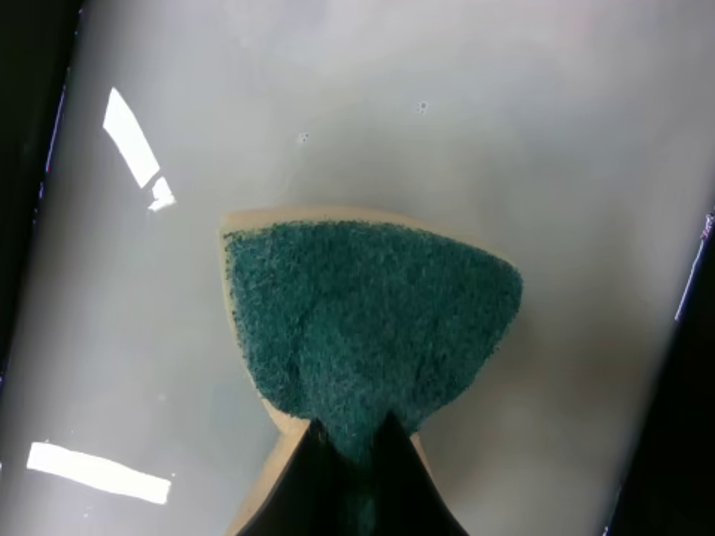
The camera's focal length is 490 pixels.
the depth at the surface at (586, 289)? Measure in m. Reply in plain English.
Answer: Its depth is about 0.132m.
How far does the surface at (458, 125) lie from the point of view of this shot? Measure in m. Reply in plain English.
Answer: The camera is 0.125m from the surface at (458, 125).
For this image, is the surface at (297, 328) less than 0.04m away from the camera? Return a boolean.
Answer: false
Tell me the distance between the surface at (458, 125) and the surface at (163, 258). Measure in m. Reply in plain English.
Answer: Estimated: 0.083m.
Estimate the distance from the camera to the surface at (163, 258). Measure in m. Reply in plain English.
Answer: 0.123m or so.
How far into the scene is the surface at (465, 435), counting from the camera? Measure in m. Reply in plain English.
Answer: The depth is 0.134m.
does the camera sit more than 0.06m from the surface at (426, 372)
Return a boolean.
Answer: true
